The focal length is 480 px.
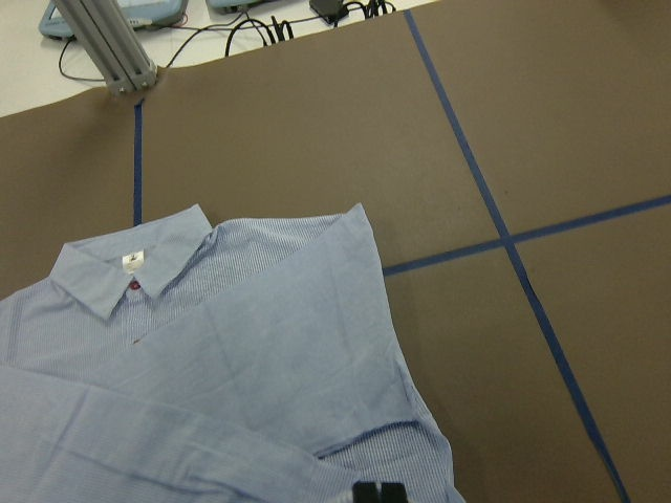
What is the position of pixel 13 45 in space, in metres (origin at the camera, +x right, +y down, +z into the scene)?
(-0.679, -0.429, 1.010)

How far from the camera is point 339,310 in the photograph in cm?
48.3

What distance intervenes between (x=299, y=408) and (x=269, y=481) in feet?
0.21

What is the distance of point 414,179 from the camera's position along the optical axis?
0.56m

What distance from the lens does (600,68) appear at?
60.3cm

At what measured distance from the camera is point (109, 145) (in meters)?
0.66

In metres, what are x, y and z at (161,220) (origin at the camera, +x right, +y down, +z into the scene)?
(-0.209, -0.035, 0.580)

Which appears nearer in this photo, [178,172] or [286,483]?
[286,483]

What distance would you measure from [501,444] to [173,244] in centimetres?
39.9

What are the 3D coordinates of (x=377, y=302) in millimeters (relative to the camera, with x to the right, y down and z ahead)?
(41, 52, 479)

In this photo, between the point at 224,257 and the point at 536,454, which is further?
the point at 224,257

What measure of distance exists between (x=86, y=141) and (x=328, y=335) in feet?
1.50

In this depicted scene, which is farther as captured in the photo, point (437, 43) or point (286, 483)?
point (437, 43)

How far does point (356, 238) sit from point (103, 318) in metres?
0.29

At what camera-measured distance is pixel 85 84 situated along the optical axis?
91.0 cm

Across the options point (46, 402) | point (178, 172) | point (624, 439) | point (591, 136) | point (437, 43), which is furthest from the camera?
point (437, 43)

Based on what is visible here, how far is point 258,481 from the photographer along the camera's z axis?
413 millimetres

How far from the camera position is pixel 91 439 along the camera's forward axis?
0.45 metres

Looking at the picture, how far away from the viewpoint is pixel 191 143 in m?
0.64

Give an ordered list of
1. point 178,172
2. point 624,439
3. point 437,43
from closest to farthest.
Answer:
1. point 624,439
2. point 178,172
3. point 437,43

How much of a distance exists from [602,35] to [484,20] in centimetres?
15.3

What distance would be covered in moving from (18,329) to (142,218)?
0.18 m

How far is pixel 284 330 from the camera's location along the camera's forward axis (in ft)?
1.57
